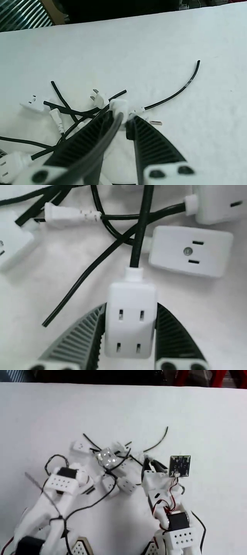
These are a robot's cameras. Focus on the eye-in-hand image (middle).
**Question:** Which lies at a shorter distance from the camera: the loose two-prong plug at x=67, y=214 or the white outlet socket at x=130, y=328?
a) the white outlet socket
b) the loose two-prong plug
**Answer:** a)

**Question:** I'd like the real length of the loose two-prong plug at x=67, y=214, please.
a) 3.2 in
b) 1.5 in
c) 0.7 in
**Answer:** b)

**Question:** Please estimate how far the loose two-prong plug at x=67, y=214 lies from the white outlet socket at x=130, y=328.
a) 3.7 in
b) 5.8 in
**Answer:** a)

